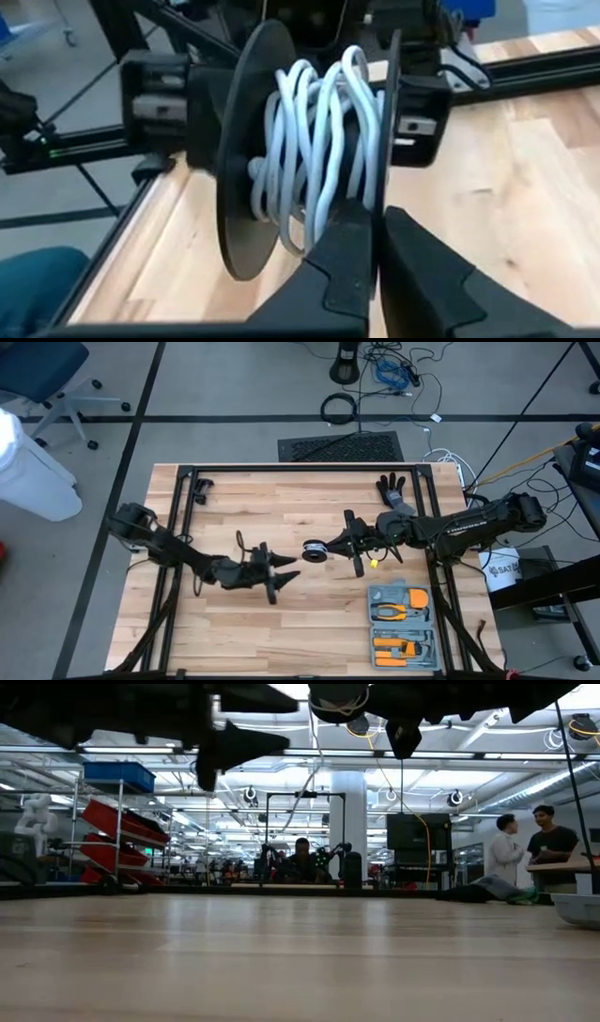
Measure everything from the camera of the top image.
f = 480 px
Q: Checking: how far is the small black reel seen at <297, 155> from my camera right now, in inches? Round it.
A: 5 in, roughly.
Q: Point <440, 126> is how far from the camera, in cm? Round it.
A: It's roughly 28 cm from the lens.
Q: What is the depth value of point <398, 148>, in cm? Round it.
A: The camera is 29 cm from point <398, 148>.
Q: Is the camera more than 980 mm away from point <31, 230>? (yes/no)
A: Yes.
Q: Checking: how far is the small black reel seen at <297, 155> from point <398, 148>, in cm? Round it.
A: About 18 cm apart.
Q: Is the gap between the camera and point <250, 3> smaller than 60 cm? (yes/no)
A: Yes.
